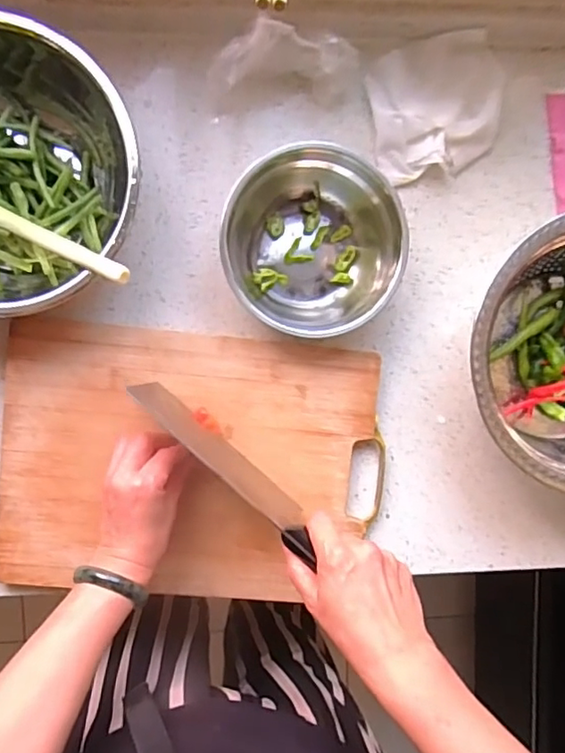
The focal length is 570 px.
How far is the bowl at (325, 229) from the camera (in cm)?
53.1
